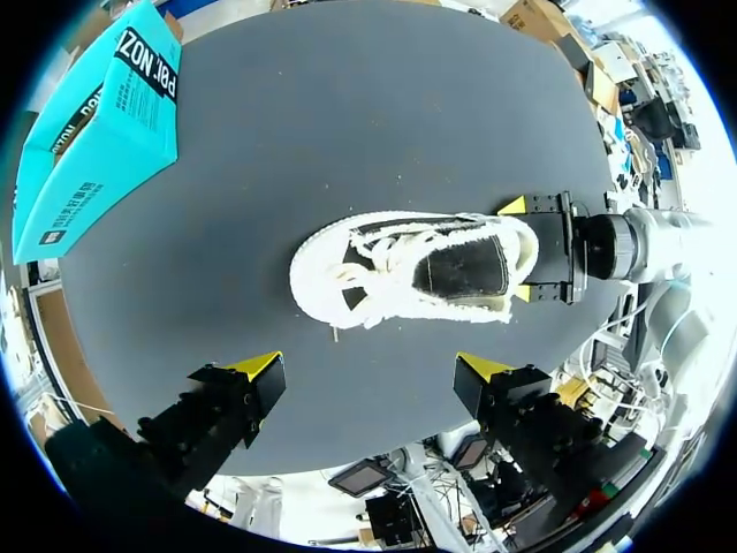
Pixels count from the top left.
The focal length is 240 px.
Operator: Width of the black tongue please. Use centimeters.
Robot: A gripper closing on the black tongue needs an opening of about 3.9 cm.
Operator: Say the depth of the black tongue. Use centimeters.
Robot: From the viewpoint of this photo, the black tongue is 17.1 cm away.
